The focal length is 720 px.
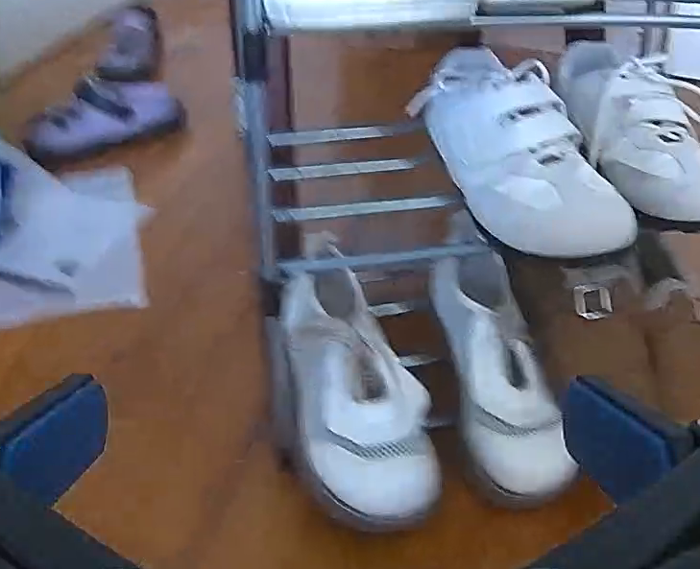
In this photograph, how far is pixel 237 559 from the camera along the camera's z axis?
1.772 ft

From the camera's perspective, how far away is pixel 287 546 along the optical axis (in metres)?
0.552

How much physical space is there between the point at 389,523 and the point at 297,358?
16.8 centimetres

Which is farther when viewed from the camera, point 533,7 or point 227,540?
point 227,540

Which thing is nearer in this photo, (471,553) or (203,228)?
(471,553)

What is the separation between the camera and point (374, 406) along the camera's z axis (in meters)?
0.565

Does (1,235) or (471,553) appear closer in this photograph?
(471,553)

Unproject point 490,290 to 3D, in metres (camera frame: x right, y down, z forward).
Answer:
(0.134, 0.006, 0.682)

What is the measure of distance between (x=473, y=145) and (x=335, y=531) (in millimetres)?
333

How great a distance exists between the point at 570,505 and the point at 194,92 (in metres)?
0.999

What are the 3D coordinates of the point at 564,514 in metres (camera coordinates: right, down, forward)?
(0.182, 0.196, 0.571)

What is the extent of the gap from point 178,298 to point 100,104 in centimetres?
47.9

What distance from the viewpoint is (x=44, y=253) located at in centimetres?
85.8

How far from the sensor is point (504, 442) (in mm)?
574

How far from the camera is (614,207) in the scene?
1.696ft

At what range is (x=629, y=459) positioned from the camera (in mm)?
113

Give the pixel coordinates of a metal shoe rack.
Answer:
(534, 25)

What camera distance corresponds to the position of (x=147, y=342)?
739 millimetres
